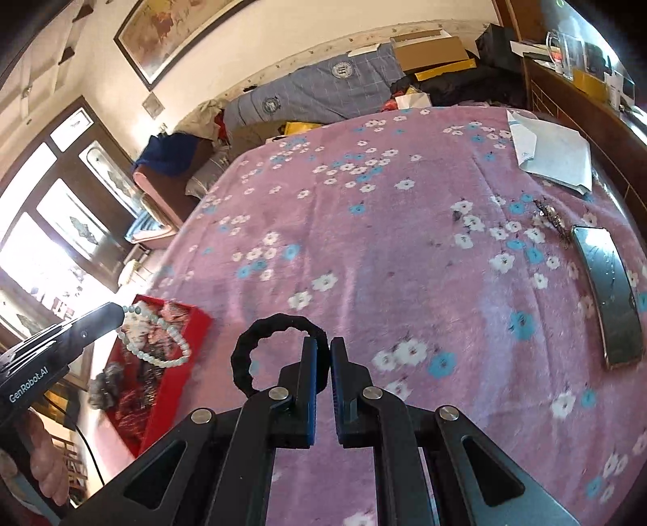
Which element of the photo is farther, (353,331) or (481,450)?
(353,331)

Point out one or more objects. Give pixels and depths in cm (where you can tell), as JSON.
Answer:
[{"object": "black ring-shaped hair tie", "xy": [243, 352]}, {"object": "dark phone", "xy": [611, 295]}, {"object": "pale bead bracelet", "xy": [158, 340]}, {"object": "red tray", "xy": [178, 384], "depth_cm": 25.9}]

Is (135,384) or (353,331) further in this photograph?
(135,384)

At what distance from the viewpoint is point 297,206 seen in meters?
0.381

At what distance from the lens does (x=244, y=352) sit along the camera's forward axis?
5.03 inches

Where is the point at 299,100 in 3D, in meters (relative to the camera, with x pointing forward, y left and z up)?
(1.312, 0.130, 1.163)

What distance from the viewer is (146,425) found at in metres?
0.229

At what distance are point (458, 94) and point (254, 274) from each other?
111.9 centimetres

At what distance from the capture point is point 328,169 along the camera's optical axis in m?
0.410

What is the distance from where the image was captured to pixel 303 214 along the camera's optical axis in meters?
0.361

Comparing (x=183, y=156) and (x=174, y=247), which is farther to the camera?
(x=183, y=156)

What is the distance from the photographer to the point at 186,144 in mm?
1505

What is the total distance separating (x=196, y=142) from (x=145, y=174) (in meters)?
0.499

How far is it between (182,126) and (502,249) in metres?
2.147

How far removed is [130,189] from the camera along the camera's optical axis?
8.948ft

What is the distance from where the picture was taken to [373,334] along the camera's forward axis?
0.218 meters

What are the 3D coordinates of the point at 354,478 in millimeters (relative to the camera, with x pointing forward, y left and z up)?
(149, -28, -158)

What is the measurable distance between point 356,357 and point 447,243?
149mm
